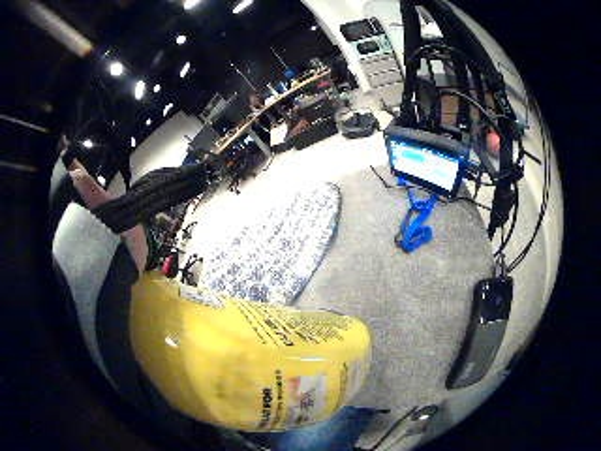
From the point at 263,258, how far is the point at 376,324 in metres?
0.222

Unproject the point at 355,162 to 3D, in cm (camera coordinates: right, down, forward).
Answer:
(42.8, -45.9, 110.8)

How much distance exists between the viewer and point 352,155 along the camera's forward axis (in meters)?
1.175

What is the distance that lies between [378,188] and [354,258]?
14.5 centimetres

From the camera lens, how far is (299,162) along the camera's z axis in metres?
1.584

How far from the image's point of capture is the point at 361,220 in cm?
24.7

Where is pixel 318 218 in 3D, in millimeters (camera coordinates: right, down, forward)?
(26, 3, 274)

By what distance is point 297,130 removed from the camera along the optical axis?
1.508 m

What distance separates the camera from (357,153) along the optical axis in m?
1.151

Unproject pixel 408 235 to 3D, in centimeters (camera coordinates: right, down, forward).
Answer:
(14.6, 2.6, 17.1)

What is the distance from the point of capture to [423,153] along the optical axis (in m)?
0.153

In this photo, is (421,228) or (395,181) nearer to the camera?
(421,228)

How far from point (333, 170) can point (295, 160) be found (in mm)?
627

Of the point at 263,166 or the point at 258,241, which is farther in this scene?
the point at 263,166

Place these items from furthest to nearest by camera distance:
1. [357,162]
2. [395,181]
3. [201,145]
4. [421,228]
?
[201,145] → [357,162] → [395,181] → [421,228]

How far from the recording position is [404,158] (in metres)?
0.194

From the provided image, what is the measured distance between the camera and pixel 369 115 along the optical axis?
1224mm

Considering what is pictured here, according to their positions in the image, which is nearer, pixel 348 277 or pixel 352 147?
pixel 348 277

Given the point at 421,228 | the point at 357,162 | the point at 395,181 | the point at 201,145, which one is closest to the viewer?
the point at 421,228

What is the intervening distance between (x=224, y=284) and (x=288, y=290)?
117mm

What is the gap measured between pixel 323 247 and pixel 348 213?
82 mm

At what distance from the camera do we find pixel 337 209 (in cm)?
27.2

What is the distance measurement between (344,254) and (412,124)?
250 millimetres
